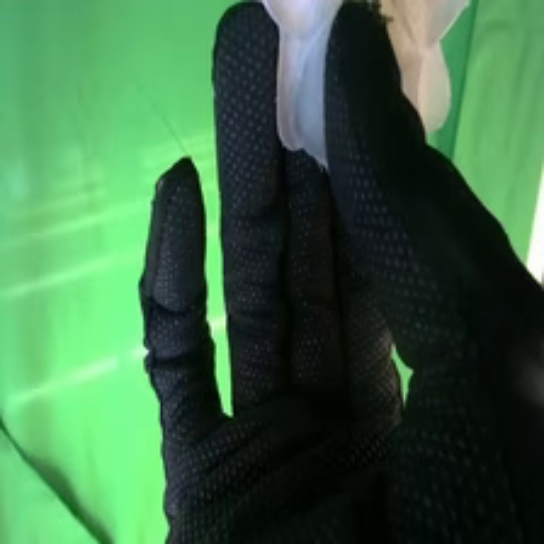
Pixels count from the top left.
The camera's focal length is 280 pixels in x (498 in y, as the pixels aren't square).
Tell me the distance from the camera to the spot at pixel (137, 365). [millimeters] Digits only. 714
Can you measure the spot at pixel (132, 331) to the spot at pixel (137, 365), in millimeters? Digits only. 54
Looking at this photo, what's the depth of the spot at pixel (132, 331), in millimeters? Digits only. 699
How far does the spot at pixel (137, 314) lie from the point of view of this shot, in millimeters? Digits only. 693
